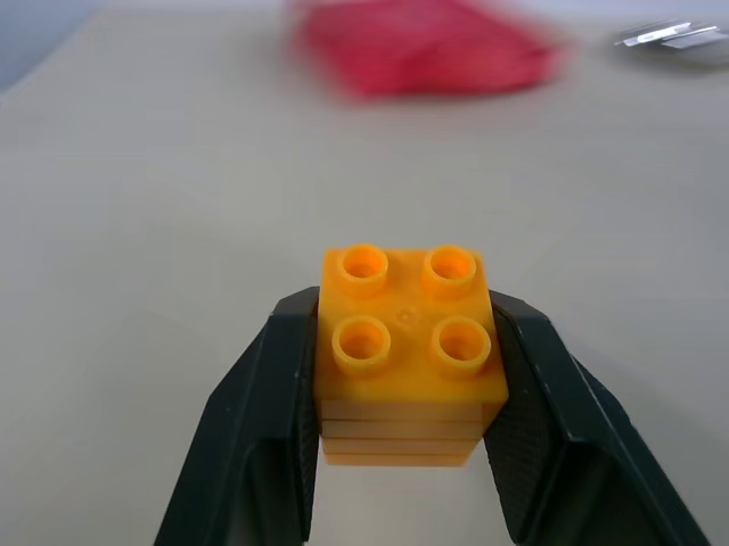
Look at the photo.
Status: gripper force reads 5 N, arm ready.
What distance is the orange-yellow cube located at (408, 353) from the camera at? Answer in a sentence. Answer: Along the camera's viewing axis, the orange-yellow cube located at (408, 353) is 7.7 centimeters out.
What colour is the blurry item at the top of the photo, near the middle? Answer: The blurry item is pinkish red.
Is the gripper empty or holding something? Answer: Holding something
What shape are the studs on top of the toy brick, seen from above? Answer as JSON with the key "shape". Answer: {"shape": "round"}
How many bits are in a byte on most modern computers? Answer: Eight bits
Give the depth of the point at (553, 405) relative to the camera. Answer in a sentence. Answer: Judging by eye, the point at (553, 405) is 6.1 centimeters from the camera.
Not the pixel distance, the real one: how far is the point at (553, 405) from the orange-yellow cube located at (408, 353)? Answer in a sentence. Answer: The distance separating the point at (553, 405) and the orange-yellow cube located at (408, 353) is roughly 2.5 centimeters.
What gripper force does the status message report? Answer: The reported gripper force is 5 N.
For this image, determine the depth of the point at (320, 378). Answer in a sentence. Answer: Seen from the camera, the point at (320, 378) lies at a depth of 7.4 centimeters.
